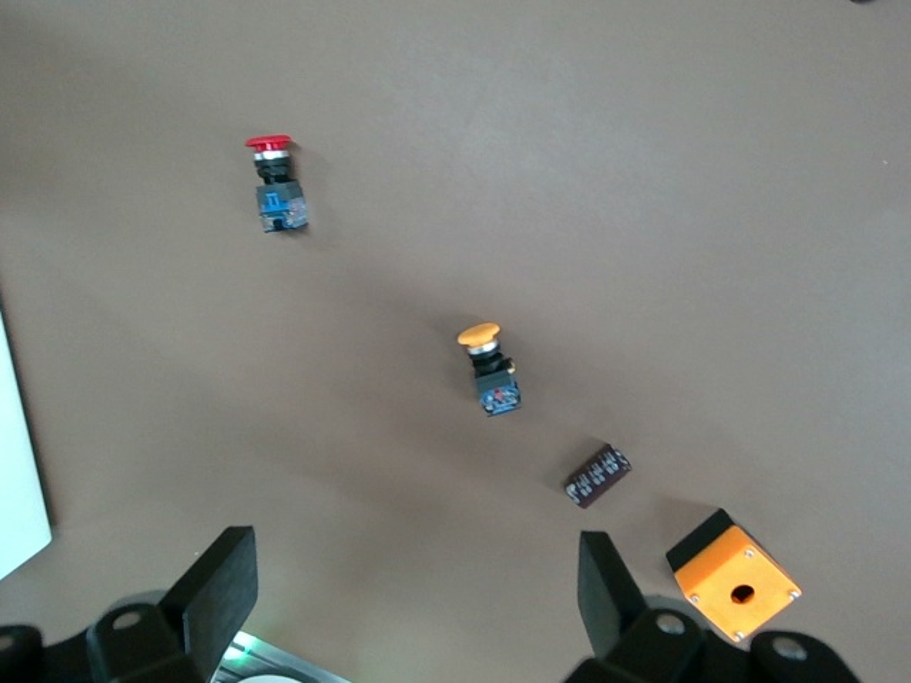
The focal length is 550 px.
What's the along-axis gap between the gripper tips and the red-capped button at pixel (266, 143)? The red-capped button at pixel (266, 143) is 31.5 cm ahead.
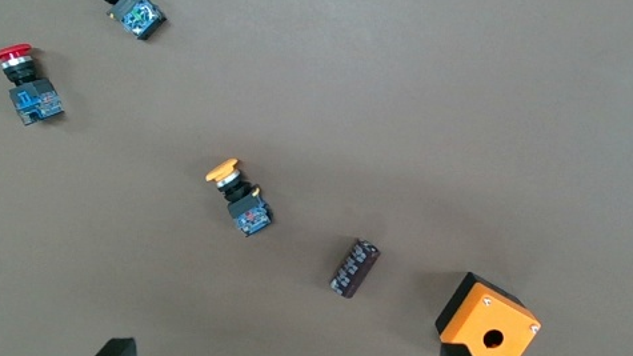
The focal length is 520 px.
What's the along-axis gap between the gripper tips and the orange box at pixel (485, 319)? The orange box at pixel (485, 319) is 35.6 cm ahead.
